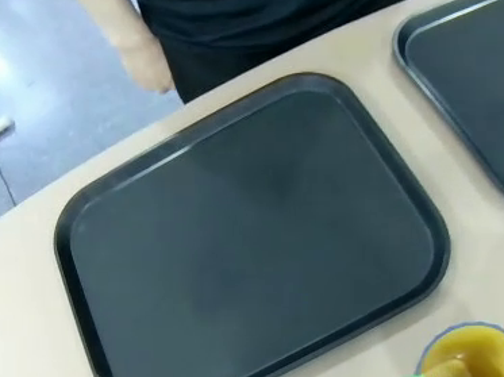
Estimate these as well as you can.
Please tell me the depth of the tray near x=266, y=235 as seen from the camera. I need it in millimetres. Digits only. 448
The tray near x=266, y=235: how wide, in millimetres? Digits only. 344
